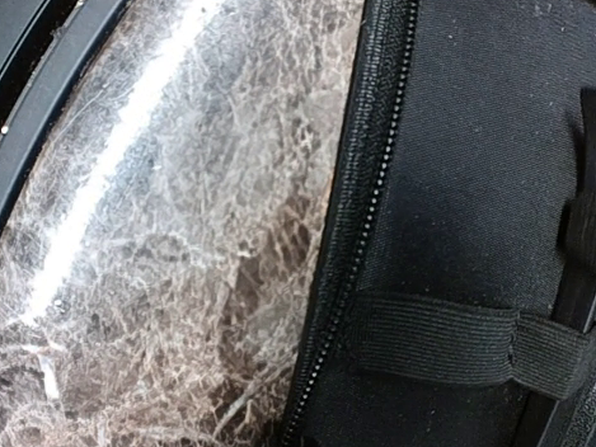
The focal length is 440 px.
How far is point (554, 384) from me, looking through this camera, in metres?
approx. 0.093 m
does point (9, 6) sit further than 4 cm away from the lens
yes
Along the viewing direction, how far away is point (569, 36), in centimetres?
approx. 9.9 cm
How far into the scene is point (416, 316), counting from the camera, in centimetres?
approx. 9.0 cm
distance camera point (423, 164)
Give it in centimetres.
approx. 9.4 cm
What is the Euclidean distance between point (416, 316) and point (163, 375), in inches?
approx. 2.3 in
